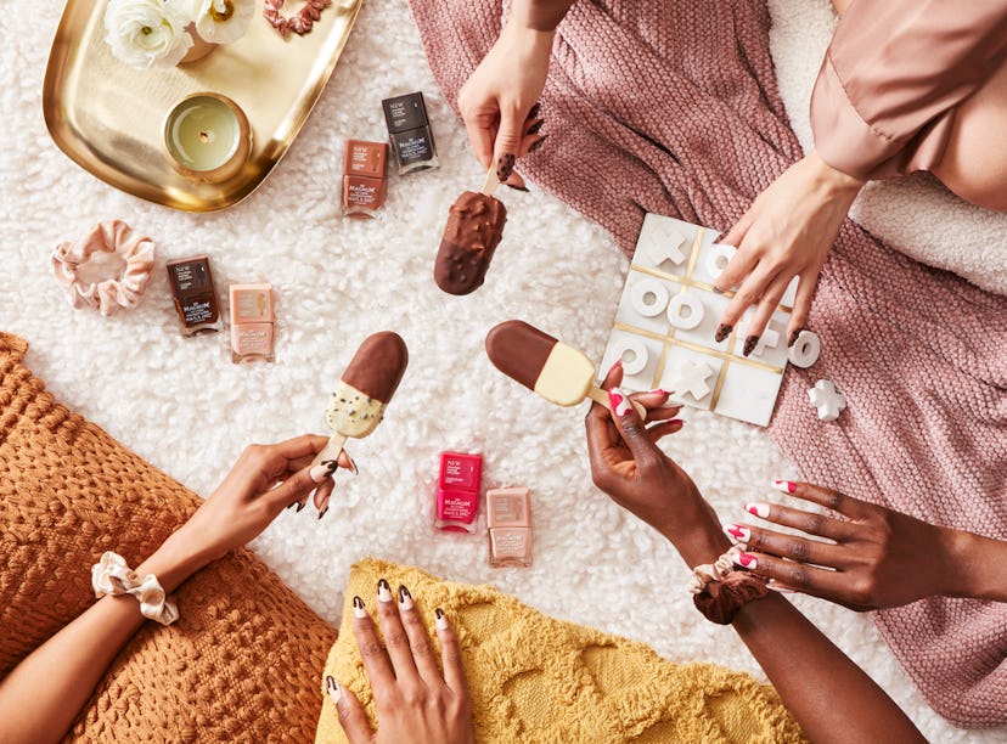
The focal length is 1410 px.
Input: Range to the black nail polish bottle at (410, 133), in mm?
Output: Around 1168mm.
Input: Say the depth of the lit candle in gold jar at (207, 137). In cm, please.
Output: Somewhere near 115.5cm.
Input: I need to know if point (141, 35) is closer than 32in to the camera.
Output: no
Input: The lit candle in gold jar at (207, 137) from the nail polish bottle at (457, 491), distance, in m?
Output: I'd say 0.356m.
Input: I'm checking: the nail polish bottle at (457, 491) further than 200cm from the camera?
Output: no
